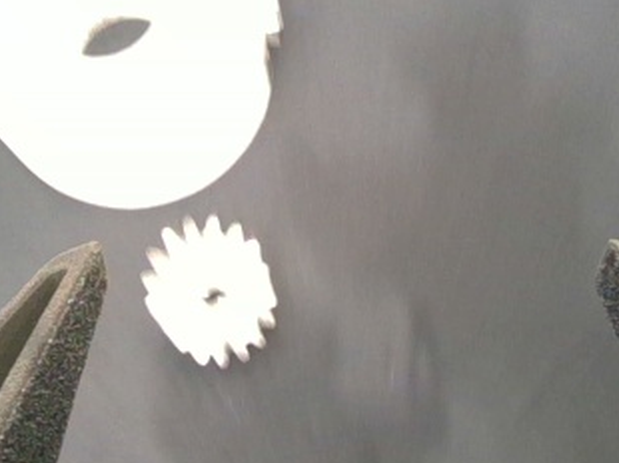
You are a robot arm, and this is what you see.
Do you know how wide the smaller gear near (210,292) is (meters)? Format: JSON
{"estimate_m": 0.059}

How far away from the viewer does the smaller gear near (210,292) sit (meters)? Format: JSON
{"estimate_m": 0.305}

